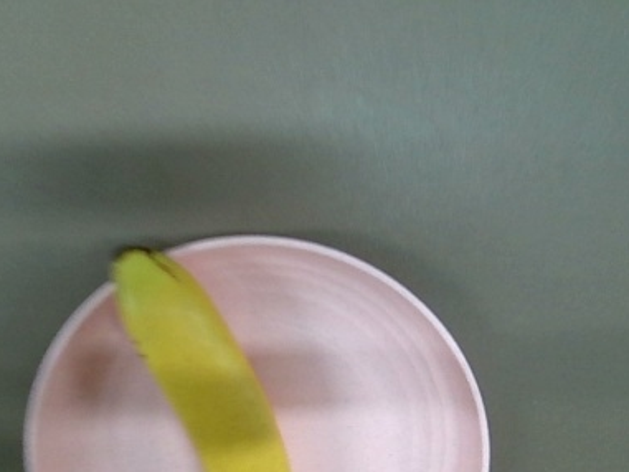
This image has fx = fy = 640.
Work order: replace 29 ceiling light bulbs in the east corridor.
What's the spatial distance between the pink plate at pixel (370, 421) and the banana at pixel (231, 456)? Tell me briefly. Looks like 68 millimeters.
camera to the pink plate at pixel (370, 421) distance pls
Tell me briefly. The pink plate at pixel (370, 421) sits about 281 millimeters away.
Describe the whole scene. A yellow banana with a greenish end and a dark tip lies on a round, pale pink plate, its tip reaching over the rim. The plate sits on a plain grey-green surface and is cut off by the bottom of the photo. The rest of the surface is empty apart from some soft shadows.
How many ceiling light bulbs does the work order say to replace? 29 bulbs
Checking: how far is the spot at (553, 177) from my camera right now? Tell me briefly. Its depth is about 281 millimeters.
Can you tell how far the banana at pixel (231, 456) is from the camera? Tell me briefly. Estimated at 245 millimeters.
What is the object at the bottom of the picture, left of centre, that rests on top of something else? A banana
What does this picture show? It shows a banana on a pale pink plate, which rests on a plain grey-green surface.
